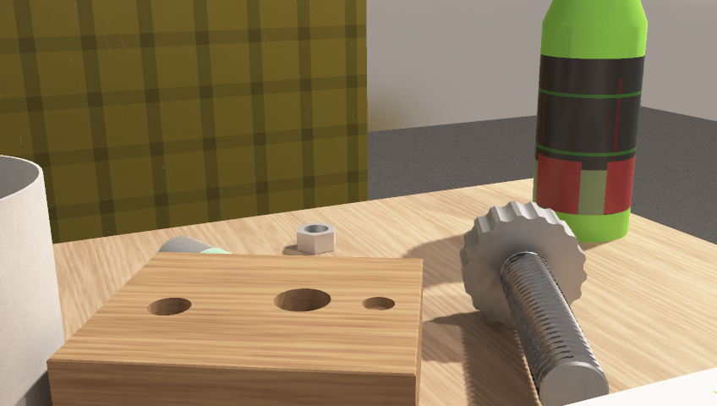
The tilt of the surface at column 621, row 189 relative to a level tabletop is 90°.
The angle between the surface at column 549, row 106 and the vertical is 0°.
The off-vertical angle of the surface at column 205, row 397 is 0°.
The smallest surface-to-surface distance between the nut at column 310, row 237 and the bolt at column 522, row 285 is 92 mm.
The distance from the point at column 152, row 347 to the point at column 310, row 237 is 178 mm.
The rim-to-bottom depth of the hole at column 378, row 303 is 3 mm.
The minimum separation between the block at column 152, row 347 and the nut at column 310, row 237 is 97 mm.
